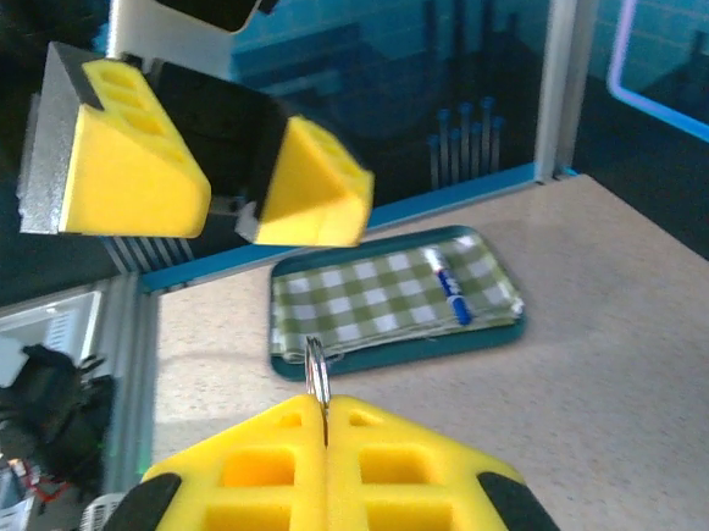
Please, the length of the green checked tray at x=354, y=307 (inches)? ~12.2 inches
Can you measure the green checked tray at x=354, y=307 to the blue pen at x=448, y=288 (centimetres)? ~12.2 centimetres
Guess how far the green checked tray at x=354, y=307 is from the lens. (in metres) ~0.624 metres
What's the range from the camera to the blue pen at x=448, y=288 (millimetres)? ~602 millimetres
